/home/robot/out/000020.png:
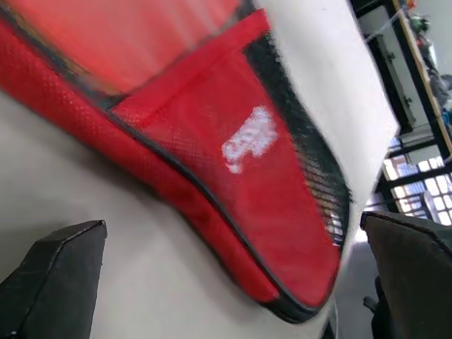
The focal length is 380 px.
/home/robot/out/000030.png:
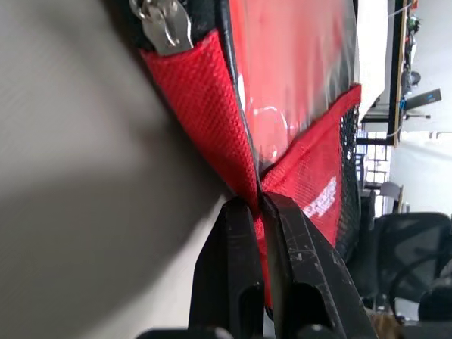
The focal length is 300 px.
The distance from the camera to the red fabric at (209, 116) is 70 millimetres.
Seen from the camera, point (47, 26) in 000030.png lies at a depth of 62 millimetres.
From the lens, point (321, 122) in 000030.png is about 157 millimetres away.
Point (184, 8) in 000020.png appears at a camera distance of 159 millimetres.
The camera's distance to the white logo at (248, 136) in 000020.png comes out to 158 millimetres.
